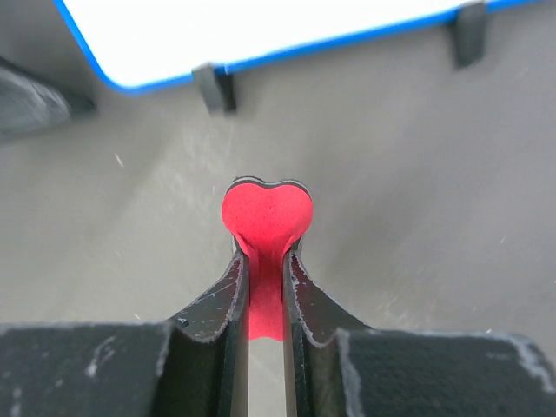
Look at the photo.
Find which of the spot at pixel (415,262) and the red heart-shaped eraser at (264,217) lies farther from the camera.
the spot at pixel (415,262)
